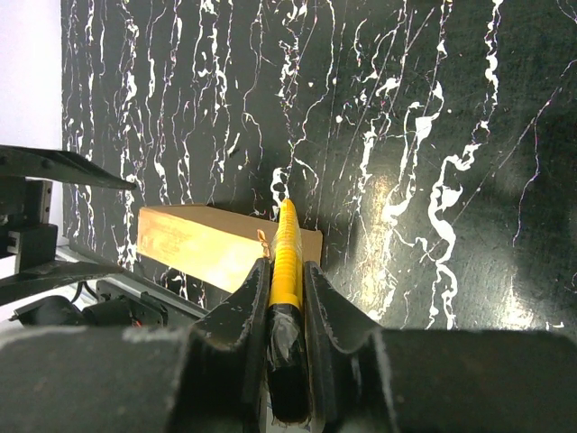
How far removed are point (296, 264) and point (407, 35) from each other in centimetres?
25.5

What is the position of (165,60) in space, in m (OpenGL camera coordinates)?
(-0.173, 0.218, -0.479)

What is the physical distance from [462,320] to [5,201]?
1.321ft

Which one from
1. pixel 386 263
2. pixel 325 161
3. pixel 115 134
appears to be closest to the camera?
pixel 386 263

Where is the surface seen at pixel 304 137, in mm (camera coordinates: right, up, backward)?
(12, 85, -362)

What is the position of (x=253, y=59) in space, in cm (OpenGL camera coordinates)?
(-4.3, 17.8, -39.0)

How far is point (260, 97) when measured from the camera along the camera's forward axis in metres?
0.390

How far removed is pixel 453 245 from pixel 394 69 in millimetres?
157

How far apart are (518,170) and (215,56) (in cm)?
34.7

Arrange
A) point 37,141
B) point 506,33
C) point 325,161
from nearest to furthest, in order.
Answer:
point 506,33 → point 325,161 → point 37,141

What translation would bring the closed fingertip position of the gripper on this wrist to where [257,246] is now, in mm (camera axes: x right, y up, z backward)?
(-27, -2, -141)

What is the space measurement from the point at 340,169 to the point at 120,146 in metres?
0.396

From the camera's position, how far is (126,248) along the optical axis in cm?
58.0

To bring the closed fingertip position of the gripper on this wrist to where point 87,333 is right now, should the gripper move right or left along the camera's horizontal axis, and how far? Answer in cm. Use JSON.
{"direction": "left", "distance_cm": 1.8}

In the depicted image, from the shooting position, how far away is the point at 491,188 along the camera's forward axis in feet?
0.880

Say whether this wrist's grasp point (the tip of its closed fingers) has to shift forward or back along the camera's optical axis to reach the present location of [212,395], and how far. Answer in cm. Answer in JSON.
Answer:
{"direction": "back", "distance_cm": 10.0}

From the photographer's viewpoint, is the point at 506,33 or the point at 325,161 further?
the point at 325,161

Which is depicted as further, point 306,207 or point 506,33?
point 306,207

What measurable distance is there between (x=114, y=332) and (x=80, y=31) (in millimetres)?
746

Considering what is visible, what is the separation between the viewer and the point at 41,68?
67.5 centimetres

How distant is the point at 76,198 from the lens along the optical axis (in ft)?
2.194

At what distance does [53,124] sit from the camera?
696mm

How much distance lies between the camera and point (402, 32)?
29.5 centimetres

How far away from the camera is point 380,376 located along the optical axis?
0.032 meters

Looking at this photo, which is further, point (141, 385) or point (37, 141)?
point (37, 141)

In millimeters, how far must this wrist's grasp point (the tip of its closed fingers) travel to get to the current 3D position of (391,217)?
191

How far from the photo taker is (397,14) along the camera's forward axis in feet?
0.973
